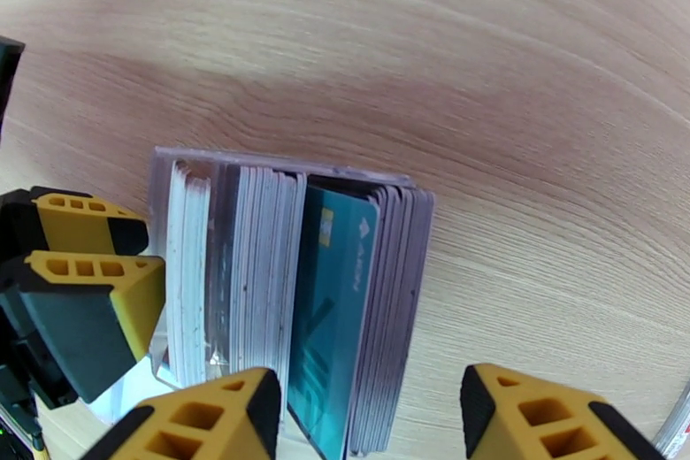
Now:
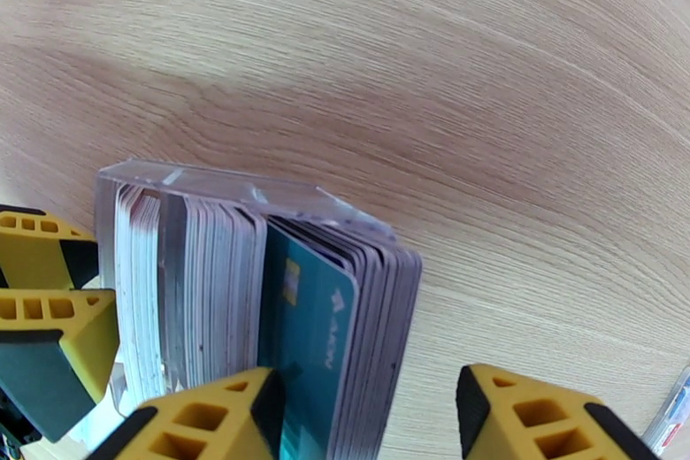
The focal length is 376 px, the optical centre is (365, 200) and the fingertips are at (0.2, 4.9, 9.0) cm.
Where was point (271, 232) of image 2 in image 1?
[309, 187]
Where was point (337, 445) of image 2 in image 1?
[363, 375]
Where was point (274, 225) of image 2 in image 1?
[312, 184]
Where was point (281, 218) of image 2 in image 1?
[319, 175]
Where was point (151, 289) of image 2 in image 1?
[201, 244]
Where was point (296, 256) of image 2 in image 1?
[330, 203]
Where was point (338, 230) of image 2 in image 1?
[366, 179]
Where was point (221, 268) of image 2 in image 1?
[267, 213]
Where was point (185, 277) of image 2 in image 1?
[235, 223]
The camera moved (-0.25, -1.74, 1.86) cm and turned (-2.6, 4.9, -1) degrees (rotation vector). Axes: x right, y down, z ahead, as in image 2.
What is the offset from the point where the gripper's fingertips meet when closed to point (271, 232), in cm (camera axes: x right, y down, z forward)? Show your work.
Match in image 1: (309, 187)
Lens distortion: small
Corrected for the turn = (309, 187) rotated by (2.6, -4.9, 1) degrees = (276, 168)
Parallax in y = 168 - 232 = -64 px
Pixels from centre = 168 - 200 = -32 px
Depth = (focal length * move down - pixels from centre * move ahead) / parallax = (376 * (-1.74) - (-32) * 1.86) / (-64) = (-654.24 - (-59.52)) / (-64) = -594.72 / (-64) = 9.3 cm
Right of the camera = (x - centre x) * depth / focal length = (271 - 365) * 9.3 / 376 = -2.3 cm
Down from the camera = (y - centre y) * depth / focal length = (232 - 200) * 9.3 / 376 = 0.8 cm
From the fingertips = (right, down, depth) - fingertips = (-2.3, 0.8, 9.3) - (0.2, 4.9, 9.0) = (-2.5, -4.1, 0.3) cm
Would closing now pinch that exact spot? no
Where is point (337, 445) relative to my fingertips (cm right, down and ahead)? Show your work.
Match in image 1: (363, 375)
Lens distortion: too large to triangulate
Estimated depth ≈ 7.4 cm
Right of the camera ≈ -0.7 cm
Down from the camera ≈ 5.9 cm
From the fingertips = (right, down, depth) - fingertips = (-0.7, 5.9, 7.4) - (0.2, 4.9, 9.0) = (-0.9, 1.0, -1.6) cm
Would closing now pinch that exact spot? yes
